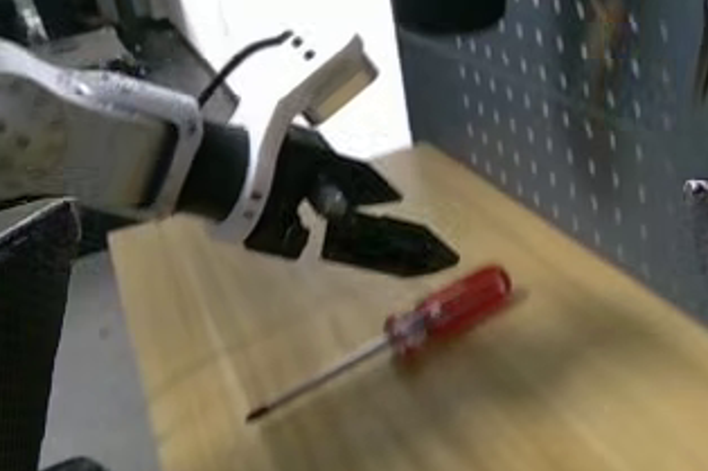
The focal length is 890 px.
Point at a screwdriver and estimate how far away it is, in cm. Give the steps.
Pixel: (443, 314)
Edges: (247, 418), (510, 279)
Apparent size = sqrt((510 - 247)^2 + (418 - 279)^2) = 297 px
Actual size ≈ 18.0 cm
Distance = focal length * actual size / apparent size = 890 * 18.0 / 297 = 53.9 cm
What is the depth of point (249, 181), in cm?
40.5
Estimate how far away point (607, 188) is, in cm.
53.1
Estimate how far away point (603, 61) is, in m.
0.488
